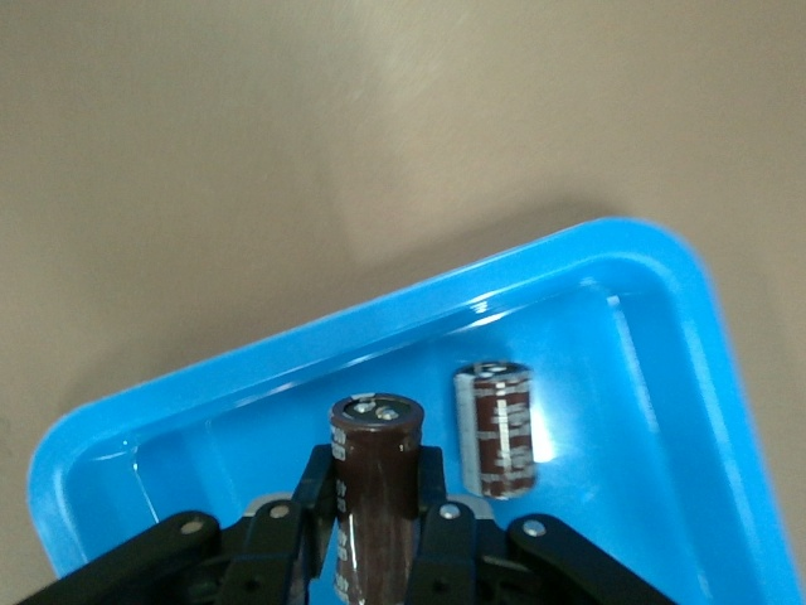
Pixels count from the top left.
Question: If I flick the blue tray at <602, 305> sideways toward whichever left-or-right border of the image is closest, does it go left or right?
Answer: Right

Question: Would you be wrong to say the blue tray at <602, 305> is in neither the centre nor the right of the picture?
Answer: Yes

